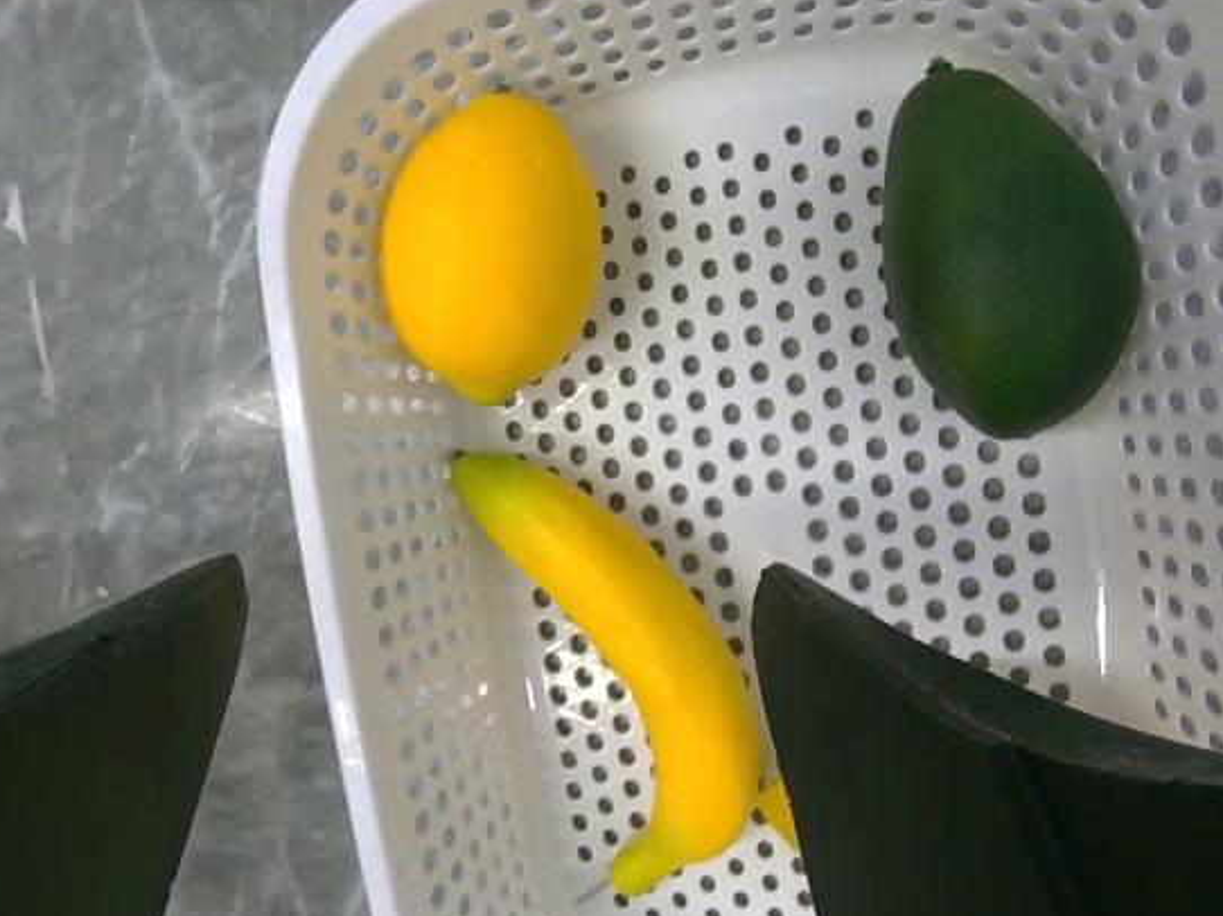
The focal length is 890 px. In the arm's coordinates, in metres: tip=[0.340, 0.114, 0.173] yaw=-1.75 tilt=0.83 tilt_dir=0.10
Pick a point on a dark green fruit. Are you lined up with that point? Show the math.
Dark green fruit: at (1014, 280)
Spot straight below the gripper: (648, 487)
Offset right in the image: about 0.100 m
Offset up in the image: about 0.060 m
Image right, in the arm's axes = (cos(yaw), sin(yaw)) = (cos(-1.75), sin(-1.75)) = (-0.178, -0.984)
Image up, in the arm's axes = (-sin(yaw), cos(yaw)) = (0.984, -0.178)
Move = offset right * image right + offset up * image up = 0.100 * (-0.178, -0.984) + 0.060 * (0.984, -0.178) = (0.041, -0.109) m
New position = tip + move = (0.340, 0.114) + (0.041, -0.109) = (0.381, 0.005) m
Length of the move = sqrt(0.041^2 + (-0.109)^2) = 0.116 m
Lined up (within 0.02 m)? 0.116 >= 0.02, so no
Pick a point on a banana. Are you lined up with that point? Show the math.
Banana: at (574, 544)
Spot straight below the gripper: (648, 487)
Offset right in the image: about -0.017 m
Offset up in the image: about -0.014 m
Image right, in the arm's axes = (cos(yaw), sin(yaw)) = (cos(-1.75), sin(-1.75)) = (-0.178, -0.984)
Image up, in the arm's axes = (-sin(yaw), cos(yaw)) = (0.984, -0.178)
Move = offset right * image right + offset up * image up = -0.017 * (-0.178, -0.984) + (-0.014) * (0.984, -0.178) = (-0.011, 0.019) m
New position = tip + move = (0.340, 0.114) + (-0.011, 0.019) = (0.329, 0.133) m
Length of the move = sqrt((-0.011)^2 + 0.019^2) = 0.022 m
Lined up (within 0.02 m)? 0.022 >= 0.02, so no
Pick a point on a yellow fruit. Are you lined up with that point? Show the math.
Yellow fruit: at (493, 213)
Spot straight below the gripper: (648, 487)
Offset right in the image: about -0.033 m
Offset up in the image: about 0.082 m
Image right, in the arm's axes = (cos(yaw), sin(yaw)) = (cos(-1.75), sin(-1.75)) = (-0.178, -0.984)
Image up, in the arm's axes = (-sin(yaw), cos(yaw)) = (0.984, -0.178)
Move = offset right * image right + offset up * image up = -0.033 * (-0.178, -0.984) + 0.082 * (0.984, -0.178) = (0.087, 0.018) m
New position = tip + move = (0.340, 0.114) + (0.087, 0.018) = (0.427, 0.132) m
Length of the move = sqrt(0.087^2 + 0.018^2) = 0.089 m
Lined up (within 0.02 m)? 0.089 >= 0.02, so no
